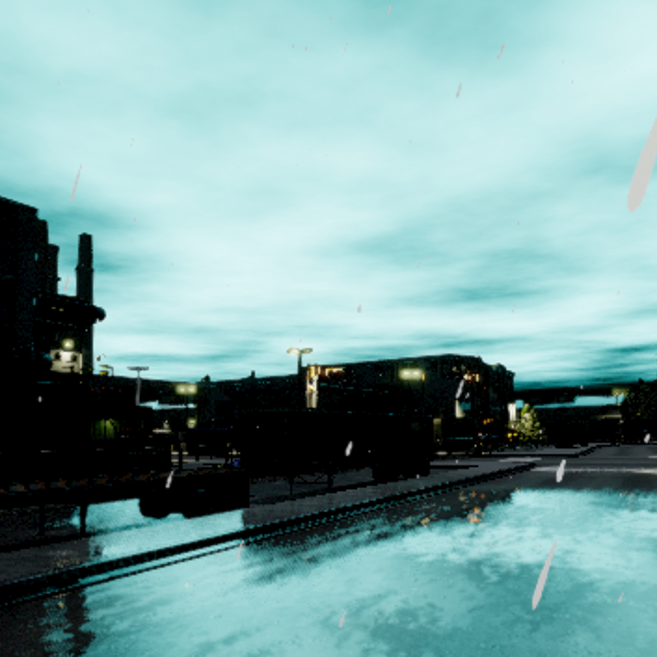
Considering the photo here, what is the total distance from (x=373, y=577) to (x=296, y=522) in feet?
21.2

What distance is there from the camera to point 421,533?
15697 millimetres

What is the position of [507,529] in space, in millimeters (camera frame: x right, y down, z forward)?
(4869, 5702, 16108)

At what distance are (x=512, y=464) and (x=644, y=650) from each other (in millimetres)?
38161

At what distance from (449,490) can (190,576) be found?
59.0 ft

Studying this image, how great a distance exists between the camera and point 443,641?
294 inches

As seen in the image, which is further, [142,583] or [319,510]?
[319,510]

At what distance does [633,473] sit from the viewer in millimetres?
35894

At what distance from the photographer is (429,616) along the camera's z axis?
8468 millimetres

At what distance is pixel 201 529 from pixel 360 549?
14.4ft

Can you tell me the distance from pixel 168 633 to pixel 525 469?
1422 inches

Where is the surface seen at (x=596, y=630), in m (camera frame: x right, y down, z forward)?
(3.58, 4.14, 7.83)

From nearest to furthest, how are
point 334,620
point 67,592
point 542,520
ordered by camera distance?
point 334,620
point 67,592
point 542,520

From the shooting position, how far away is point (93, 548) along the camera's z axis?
41.9 ft

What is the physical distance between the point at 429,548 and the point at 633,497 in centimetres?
1362

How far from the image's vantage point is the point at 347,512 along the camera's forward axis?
19.5 m

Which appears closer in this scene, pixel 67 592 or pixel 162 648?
pixel 162 648

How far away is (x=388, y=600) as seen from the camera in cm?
936

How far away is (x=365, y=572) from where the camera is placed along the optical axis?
11303 mm

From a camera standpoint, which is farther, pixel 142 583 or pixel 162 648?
pixel 142 583

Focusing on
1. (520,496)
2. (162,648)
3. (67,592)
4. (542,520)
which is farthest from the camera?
(520,496)

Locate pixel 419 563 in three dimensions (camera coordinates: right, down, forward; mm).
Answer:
(1866, 4990, 12061)

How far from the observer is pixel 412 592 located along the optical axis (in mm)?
9782
